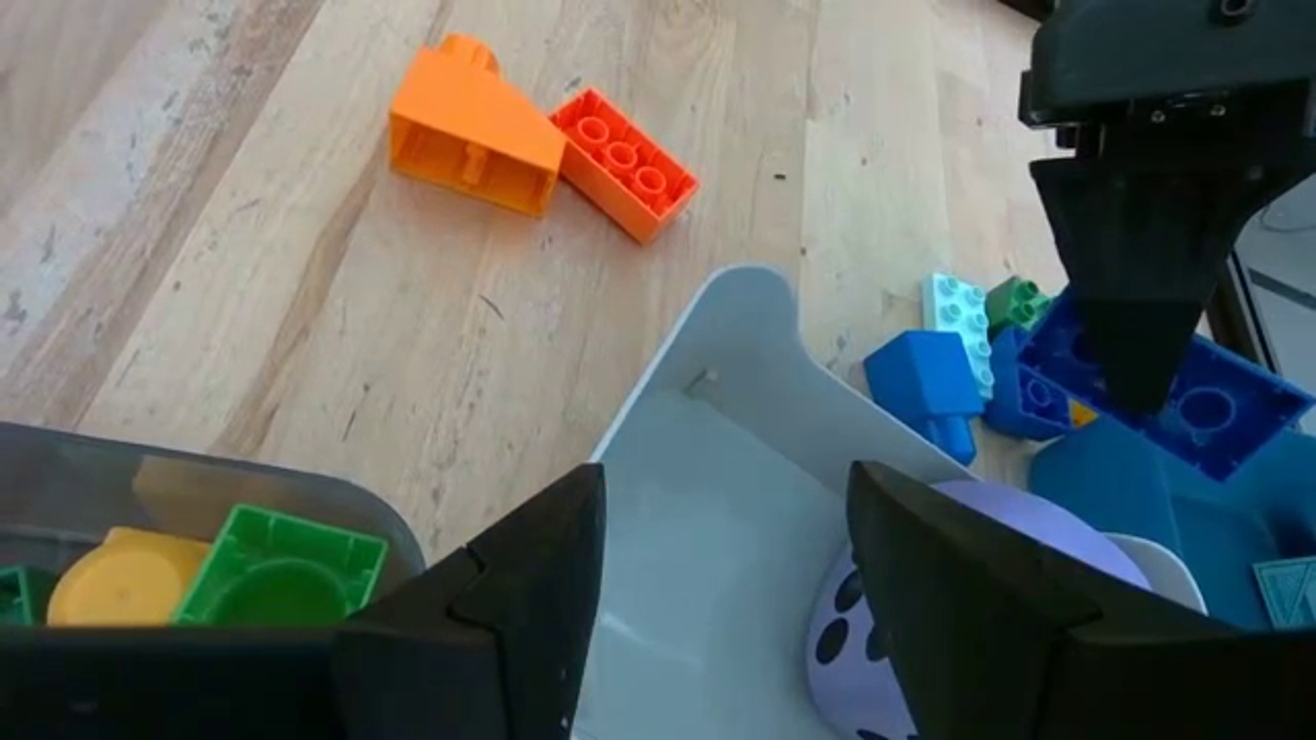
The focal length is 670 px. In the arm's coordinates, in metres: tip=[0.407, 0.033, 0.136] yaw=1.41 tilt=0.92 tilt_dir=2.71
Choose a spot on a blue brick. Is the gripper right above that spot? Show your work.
Blue brick: at (916, 371)
Where the gripper would land: (561, 616)
Error right in the image ≈ 0.135 m
Error up in the image ≈ 0.100 m
Image right, in the arm's axes = (cos(yaw), sin(yaw)) = (cos(1.41), sin(1.41)) = (0.160, 0.987)
Image up, in the arm's axes = (-sin(yaw), cos(yaw)) = (-0.987, 0.160)
Move = error right · image right + error up · image up = 0.135 · (0.160, 0.987) + 0.100 · (-0.987, 0.160) = (-0.077, 0.149) m
Target = tip + move = (0.407, 0.033) + (-0.077, 0.149) = (0.330, 0.182) m
Distance to move = √((-0.077)² + 0.149²) = 0.168 m
Lined up (within 0.02 m)? 0.168 ≥ 0.02, so no
